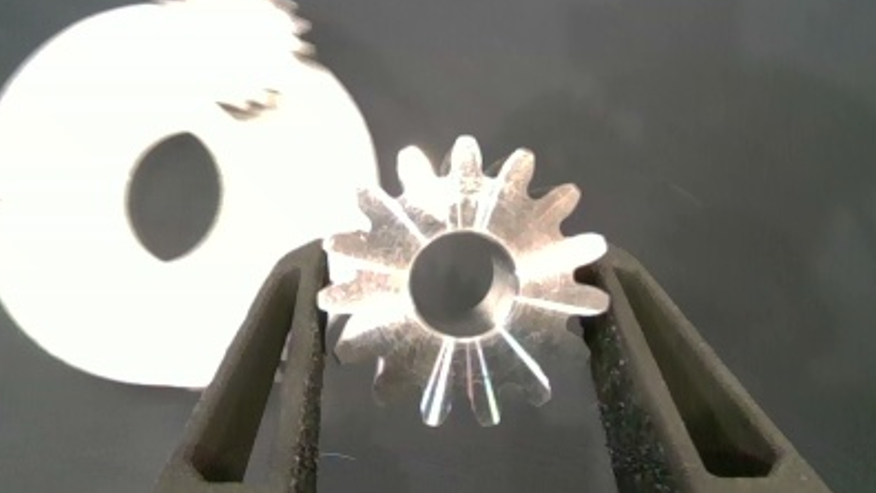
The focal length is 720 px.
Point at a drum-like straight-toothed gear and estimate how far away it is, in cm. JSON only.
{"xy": [465, 352], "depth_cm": 10.4}
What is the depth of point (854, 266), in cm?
25.0
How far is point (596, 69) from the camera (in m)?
0.26
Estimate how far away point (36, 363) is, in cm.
27.1
